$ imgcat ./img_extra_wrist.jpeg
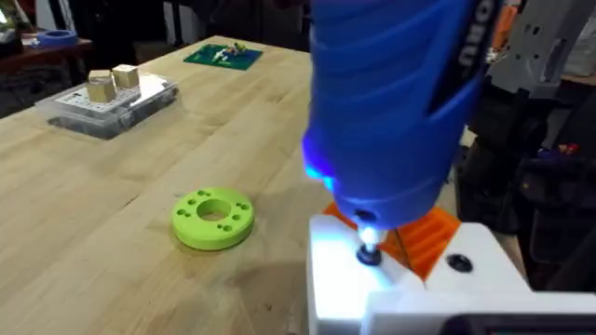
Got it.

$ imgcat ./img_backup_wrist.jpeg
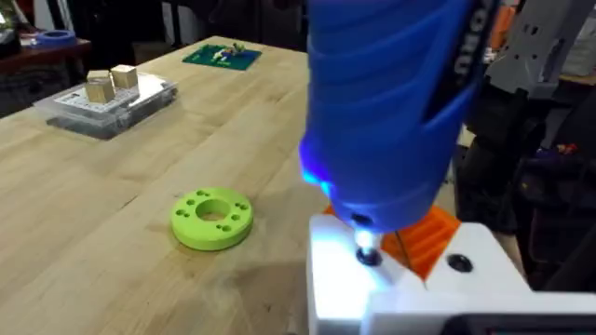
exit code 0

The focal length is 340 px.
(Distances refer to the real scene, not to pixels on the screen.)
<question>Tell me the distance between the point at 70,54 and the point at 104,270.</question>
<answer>About 45.0 inches</answer>
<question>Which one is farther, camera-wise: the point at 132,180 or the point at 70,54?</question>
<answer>The point at 70,54</answer>
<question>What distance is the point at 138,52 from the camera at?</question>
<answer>About 95.6 inches</answer>
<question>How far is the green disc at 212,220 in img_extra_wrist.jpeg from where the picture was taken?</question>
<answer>About 15.2 inches</answer>
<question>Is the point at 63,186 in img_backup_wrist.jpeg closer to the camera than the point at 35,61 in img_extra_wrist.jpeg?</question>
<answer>Yes</answer>
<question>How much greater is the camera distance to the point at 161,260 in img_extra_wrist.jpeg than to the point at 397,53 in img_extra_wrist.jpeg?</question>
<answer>About 9.7 inches</answer>
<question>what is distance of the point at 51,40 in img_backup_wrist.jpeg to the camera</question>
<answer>About 44.7 inches</answer>
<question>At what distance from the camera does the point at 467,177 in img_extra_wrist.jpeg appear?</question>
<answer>About 18.7 inches</answer>
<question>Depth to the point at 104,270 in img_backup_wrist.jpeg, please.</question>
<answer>About 12.8 inches</answer>
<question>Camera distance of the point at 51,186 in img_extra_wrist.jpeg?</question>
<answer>About 16.5 inches</answer>
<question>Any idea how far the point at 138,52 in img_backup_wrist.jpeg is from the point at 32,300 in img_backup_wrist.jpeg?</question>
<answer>About 98.7 inches</answer>
